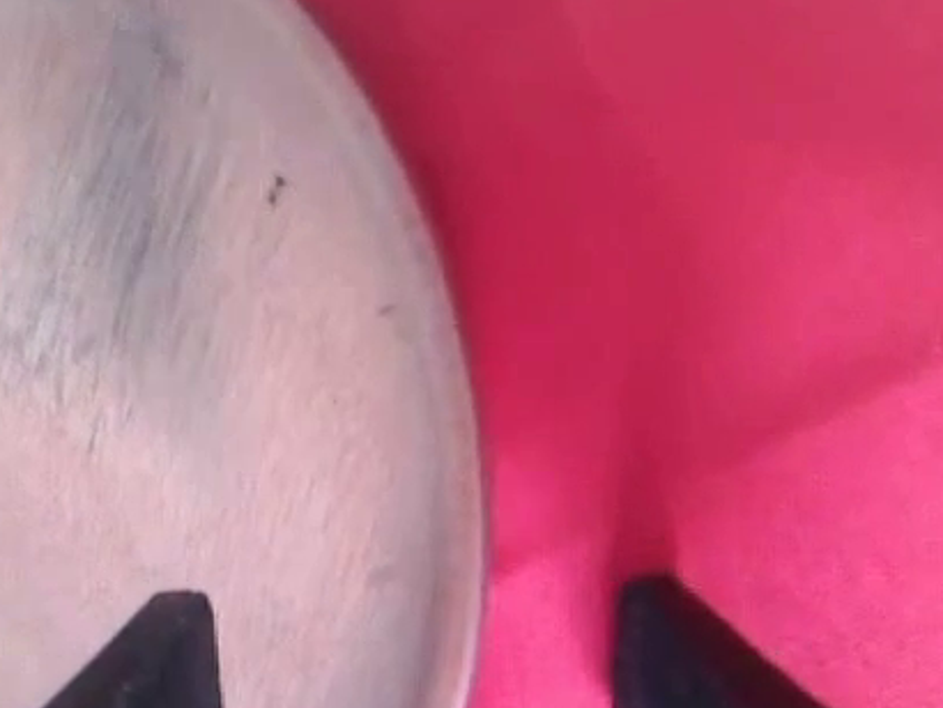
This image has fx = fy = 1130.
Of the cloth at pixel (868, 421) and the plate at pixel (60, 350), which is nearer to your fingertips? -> cloth
